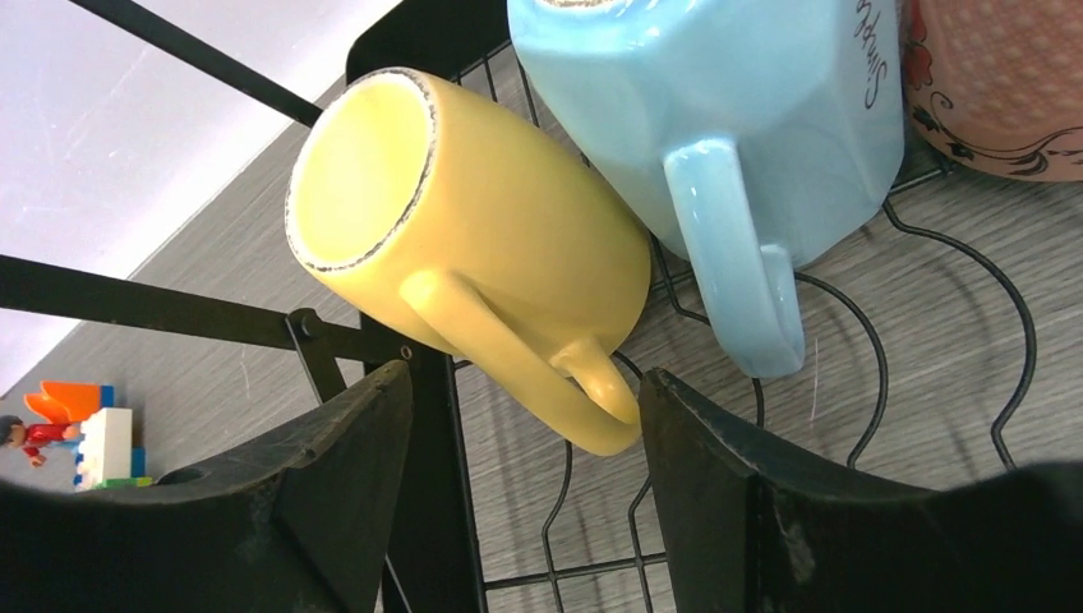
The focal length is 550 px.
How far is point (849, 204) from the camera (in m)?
0.148
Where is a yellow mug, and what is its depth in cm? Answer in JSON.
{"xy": [456, 226], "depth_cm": 12.8}
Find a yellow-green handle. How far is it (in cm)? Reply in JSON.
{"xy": [441, 296], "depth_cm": 12.9}
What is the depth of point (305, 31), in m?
0.382
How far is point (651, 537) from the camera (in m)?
0.206
